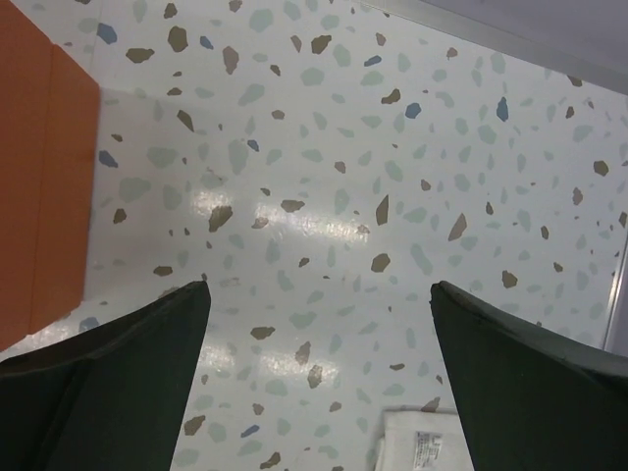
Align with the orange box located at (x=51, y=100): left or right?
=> Should be left.
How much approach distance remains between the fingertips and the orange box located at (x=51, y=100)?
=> Approx. 11.0 cm.
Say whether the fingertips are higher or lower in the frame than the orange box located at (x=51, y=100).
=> The fingertips are lower in the frame.
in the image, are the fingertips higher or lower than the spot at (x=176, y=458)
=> The fingertips are higher in the image.
